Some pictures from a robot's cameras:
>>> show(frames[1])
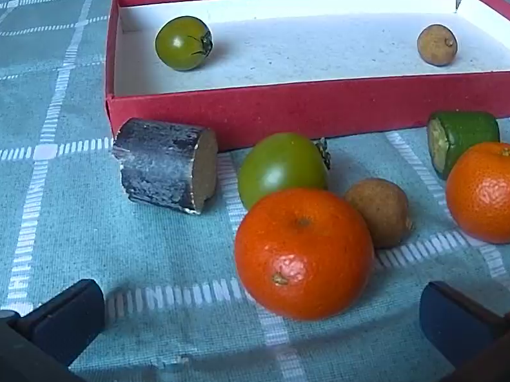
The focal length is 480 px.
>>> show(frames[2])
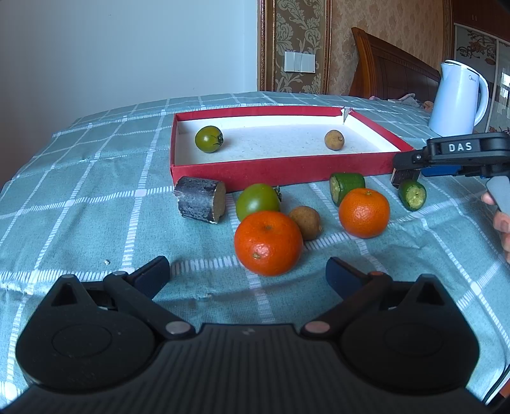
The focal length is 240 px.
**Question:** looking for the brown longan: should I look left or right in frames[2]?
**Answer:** right

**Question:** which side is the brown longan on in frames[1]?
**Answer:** right

